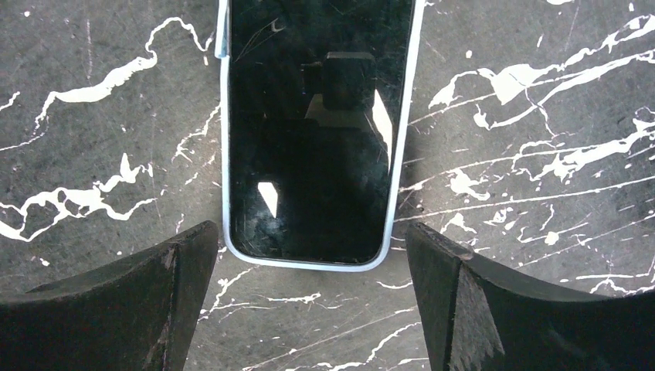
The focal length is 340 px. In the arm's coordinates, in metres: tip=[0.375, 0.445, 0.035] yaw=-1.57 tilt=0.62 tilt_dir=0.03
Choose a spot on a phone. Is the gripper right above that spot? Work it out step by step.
Phone: at (317, 56)
Where the gripper would land: (311, 224)
Gap right in the image ≈ 0.003 m
Gap up in the image ≈ 0.072 m
Image right, in the arm's axes = (cos(yaw), sin(yaw)) = (cos(-1.57), sin(-1.57)) = (0.001, -1.000)
Image up, in the arm's axes = (-sin(yaw), cos(yaw)) = (1.000, 0.001)
Move = gap right × image right + gap up × image up = 0.003 × (0.001, -1.000) + 0.072 × (1.000, 0.001) = (0.072, -0.003) m
Target = tip + move = (0.375, 0.445) + (0.072, -0.003) = (0.447, 0.442) m
Distance to move = √(0.072² + (-0.003)²) = 0.072 m
Lined up (within 0.02 m)? 0.072 ≥ 0.02, so no
